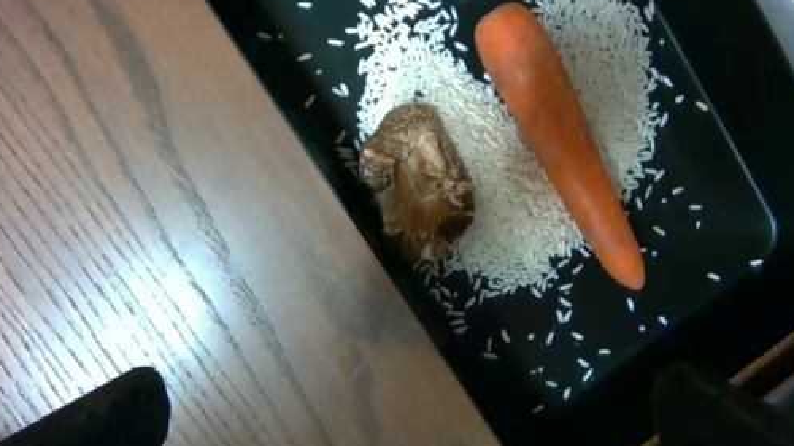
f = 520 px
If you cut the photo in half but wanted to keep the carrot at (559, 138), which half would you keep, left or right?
right
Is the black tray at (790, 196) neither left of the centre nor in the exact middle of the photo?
yes
